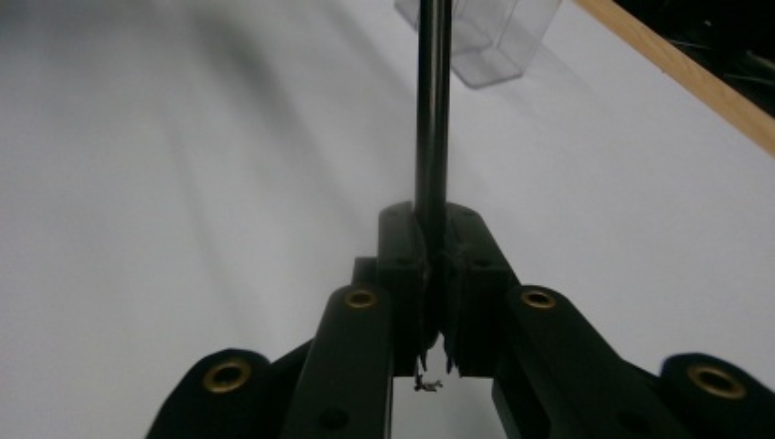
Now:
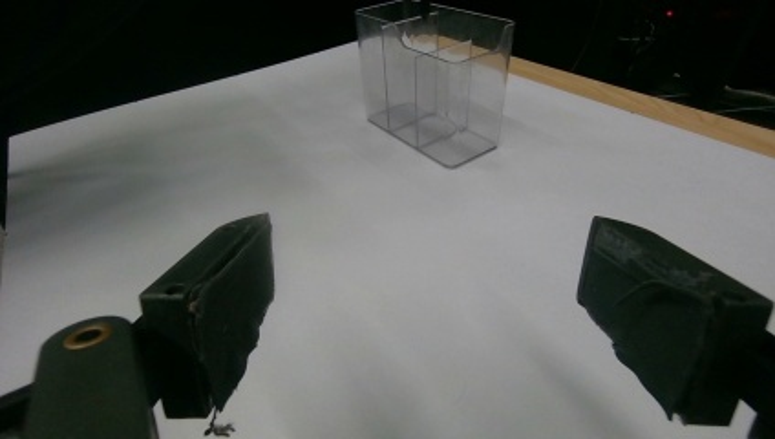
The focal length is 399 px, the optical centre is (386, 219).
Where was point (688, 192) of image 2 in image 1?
[684, 171]
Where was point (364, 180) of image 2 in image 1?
[380, 77]
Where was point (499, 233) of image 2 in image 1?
[504, 169]
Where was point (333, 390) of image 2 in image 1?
[324, 287]
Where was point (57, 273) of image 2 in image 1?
[37, 105]
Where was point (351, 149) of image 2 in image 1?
[371, 36]
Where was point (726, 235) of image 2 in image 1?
[702, 220]
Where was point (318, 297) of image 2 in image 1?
[319, 194]
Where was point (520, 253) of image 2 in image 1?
[518, 194]
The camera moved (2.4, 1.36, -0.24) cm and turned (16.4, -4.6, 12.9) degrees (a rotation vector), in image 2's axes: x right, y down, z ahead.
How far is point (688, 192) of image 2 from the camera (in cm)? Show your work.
Same point in image 1: (684, 171)
Lens distortion: small
Corrected for the turn = (684, 171) rotated by (-16.4, 4.6, -12.9) degrees = (724, 213)
Disparity in x = 724 - 688 = 36 px
Pixels from centre = 724 - 386 = 338 px
Depth = (focal length * move right - pixels from centre * move ahead) / disparity = (399 * 2.4 - 338 * (-0.24)) / 36 = (957.6 - (-81.12)) / 36 = 1038.72 / 36 = 28.9 cm
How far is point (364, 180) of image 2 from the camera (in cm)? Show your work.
Same point in image 1: (380, 77)
Lens distortion: small
Corrected for the turn = (380, 77) rotated by (-16.4, 4.6, -12.9) degrees = (394, 197)
Disparity in x = 394 - 364 = 30 px
Pixels from centre = 394 - 386 = 8 px
Depth = (focal length * move right - pixels from centre * move ahead) / disparity = (399 * 2.4 - 8 * (-0.24)) / 30 = (957.6 - (-1.92)) / 30 = 959.52 / 30 = 32.0 cm
